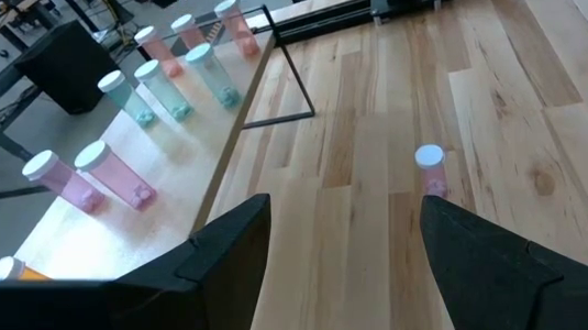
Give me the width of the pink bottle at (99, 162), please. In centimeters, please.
2.3 cm
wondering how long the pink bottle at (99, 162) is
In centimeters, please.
6.8 cm
